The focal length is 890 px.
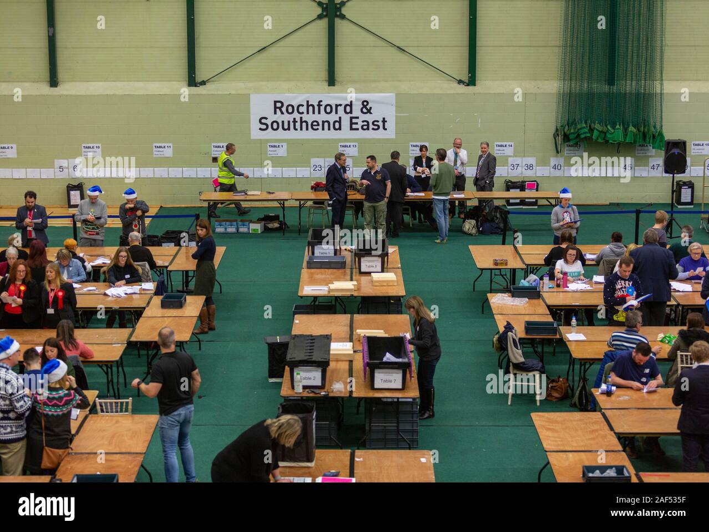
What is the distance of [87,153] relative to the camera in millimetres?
21216

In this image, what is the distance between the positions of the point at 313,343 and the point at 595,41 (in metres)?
14.6

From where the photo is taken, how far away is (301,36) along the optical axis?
2101cm

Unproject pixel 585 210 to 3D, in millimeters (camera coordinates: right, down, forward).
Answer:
(5405, -1296, 20781)

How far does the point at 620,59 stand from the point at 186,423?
16.4 m

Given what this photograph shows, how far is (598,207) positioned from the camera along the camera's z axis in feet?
70.3

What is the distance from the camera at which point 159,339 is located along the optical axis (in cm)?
778

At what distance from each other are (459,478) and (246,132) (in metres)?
14.2

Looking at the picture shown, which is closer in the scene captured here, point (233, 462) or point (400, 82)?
point (233, 462)

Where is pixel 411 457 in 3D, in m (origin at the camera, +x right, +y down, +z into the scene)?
(0.46, 1.56, 7.24)

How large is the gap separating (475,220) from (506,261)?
5.61 metres

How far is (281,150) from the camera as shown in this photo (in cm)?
2134

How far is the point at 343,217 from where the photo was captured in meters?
18.6

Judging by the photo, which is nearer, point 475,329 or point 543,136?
point 475,329

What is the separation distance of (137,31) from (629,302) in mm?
14493

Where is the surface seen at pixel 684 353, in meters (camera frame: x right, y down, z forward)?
(3.42, 0.90, 9.18)

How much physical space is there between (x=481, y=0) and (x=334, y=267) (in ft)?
34.5

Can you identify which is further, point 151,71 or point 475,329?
point 151,71

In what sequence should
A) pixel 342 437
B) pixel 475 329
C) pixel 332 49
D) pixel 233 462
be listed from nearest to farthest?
pixel 233 462 → pixel 342 437 → pixel 475 329 → pixel 332 49

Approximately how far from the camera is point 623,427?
7968 mm

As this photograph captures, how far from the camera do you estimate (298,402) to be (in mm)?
7944

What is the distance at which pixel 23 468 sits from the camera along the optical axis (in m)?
7.57

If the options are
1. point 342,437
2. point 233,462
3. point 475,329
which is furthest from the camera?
point 475,329
